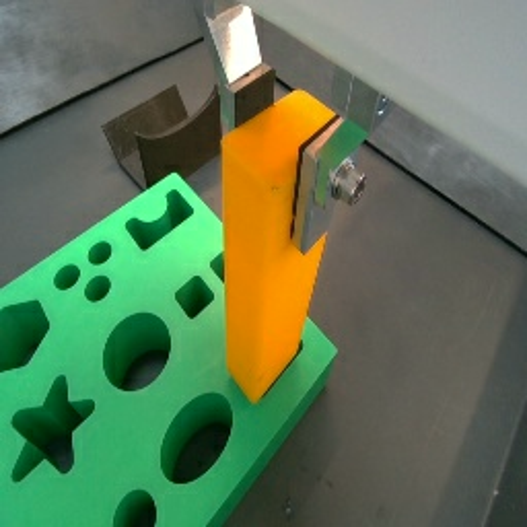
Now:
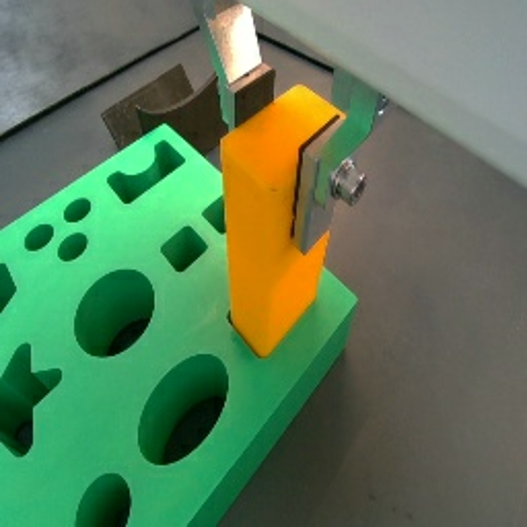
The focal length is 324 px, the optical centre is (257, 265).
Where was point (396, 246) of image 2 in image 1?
[347, 273]
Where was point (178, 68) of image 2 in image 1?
[173, 90]
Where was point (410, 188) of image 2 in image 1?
[365, 224]
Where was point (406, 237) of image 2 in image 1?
[356, 267]
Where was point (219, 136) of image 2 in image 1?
[206, 157]
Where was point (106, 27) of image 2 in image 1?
[107, 37]
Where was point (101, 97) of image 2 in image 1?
[101, 103]
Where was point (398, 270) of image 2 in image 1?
[346, 295]
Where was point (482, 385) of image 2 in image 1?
[399, 394]
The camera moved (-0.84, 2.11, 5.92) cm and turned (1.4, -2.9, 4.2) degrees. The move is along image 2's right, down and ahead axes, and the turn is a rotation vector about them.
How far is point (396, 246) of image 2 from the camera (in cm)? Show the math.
Same point in image 1: (347, 273)
Lens distortion: small
With the camera's turn undone = (347, 273) rotated by (-1.4, 2.9, -4.2) degrees = (366, 274)
Shift in x = 366 − 396 = -30 px
Pixels from centre = 366 − 257 = 109 px
Depth = (focal length × move right − pixels from centre × move ahead) / shift = (324 × (-0.84) − 109 × 5.92) / (-30) = (-272.16 − 645.28) / (-30) = -917.44 / (-30) = 30.6 cm
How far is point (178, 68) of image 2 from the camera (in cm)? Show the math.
Same point in image 1: (173, 90)
Lens distortion: small, but non-square pixels can throw off triangulation
Depth ≈ 42.4 cm
